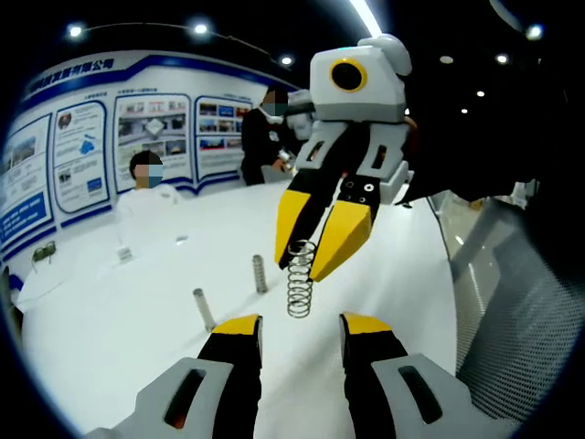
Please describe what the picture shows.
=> The picture shows a robotic gripper holding a coiled spring over a white table on which other small metallic items stand, with people and blue-and-white display panels in the background.
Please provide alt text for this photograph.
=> A robotic gripper with yellow-tipped fingers holds a coiled metal spring above a white table.
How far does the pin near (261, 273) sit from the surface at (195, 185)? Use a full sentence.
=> The direct distance between the surface at (195, 185) and the pin near (261, 273) works out to 88.3 in.
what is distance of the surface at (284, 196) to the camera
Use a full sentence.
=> The surface at (284, 196) lies at roughly 4.8 in from the camera.
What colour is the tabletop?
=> White
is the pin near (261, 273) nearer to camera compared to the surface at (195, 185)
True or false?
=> true
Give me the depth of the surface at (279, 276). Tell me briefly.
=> The depth of the surface at (279, 276) is 12.0 in.
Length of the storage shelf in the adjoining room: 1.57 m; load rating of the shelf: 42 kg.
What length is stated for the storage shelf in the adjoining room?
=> The stated length of the storage shelf is 1.57 m.
